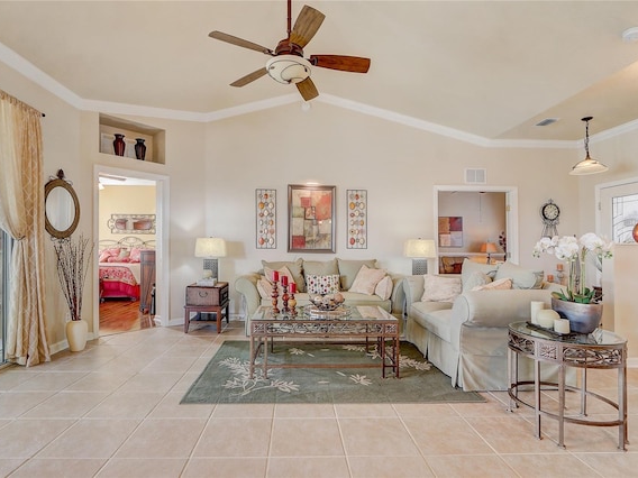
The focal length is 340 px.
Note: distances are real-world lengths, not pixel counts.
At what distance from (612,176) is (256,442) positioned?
6035 mm

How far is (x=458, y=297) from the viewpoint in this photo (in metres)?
3.02

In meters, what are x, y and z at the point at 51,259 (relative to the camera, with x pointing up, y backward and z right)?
(-0.24, -3.82, -3.10)

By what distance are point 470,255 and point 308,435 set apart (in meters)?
6.68

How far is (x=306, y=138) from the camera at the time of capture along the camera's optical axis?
5488 millimetres

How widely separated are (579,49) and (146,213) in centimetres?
874

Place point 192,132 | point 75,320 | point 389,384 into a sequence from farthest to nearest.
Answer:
point 192,132 → point 75,320 → point 389,384

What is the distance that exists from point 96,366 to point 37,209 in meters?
1.75

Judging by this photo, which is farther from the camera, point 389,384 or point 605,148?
point 605,148

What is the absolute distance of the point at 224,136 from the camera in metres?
5.38

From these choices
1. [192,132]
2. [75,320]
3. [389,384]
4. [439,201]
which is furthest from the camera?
[439,201]

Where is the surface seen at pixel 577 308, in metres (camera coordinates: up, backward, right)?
(-0.47, -2.38, 1.76)

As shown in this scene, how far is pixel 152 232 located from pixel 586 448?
8.83 metres

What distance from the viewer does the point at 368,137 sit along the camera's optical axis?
18.3 ft

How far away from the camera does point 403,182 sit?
221 inches

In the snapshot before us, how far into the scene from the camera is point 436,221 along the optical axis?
559 centimetres

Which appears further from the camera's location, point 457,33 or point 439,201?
point 439,201

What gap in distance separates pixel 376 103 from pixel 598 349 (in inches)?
170

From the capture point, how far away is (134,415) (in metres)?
2.42

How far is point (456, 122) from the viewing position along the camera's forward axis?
530 cm

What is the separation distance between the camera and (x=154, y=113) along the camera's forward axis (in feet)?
16.0

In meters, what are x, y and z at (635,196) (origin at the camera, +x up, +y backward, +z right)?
(0.58, -4.84, 4.33)

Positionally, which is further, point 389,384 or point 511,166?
point 511,166
